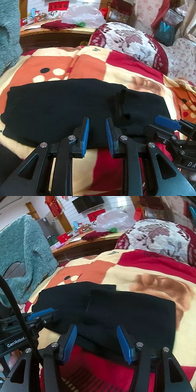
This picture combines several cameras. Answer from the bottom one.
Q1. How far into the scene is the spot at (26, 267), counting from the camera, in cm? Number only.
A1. 36.1

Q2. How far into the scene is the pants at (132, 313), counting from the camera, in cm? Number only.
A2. 14.6

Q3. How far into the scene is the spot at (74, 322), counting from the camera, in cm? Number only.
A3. 17.8

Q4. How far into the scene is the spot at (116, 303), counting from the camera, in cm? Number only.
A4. 16.2

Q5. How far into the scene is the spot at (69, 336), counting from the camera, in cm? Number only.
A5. 8.7

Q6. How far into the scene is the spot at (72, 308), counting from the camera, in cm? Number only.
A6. 20.2

